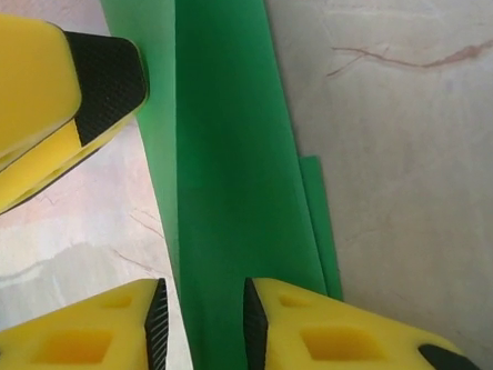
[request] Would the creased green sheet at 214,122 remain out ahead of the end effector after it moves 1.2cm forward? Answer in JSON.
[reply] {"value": true}
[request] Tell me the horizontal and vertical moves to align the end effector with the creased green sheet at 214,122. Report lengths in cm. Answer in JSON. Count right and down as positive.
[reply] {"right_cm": 0.2, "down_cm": -2.8}
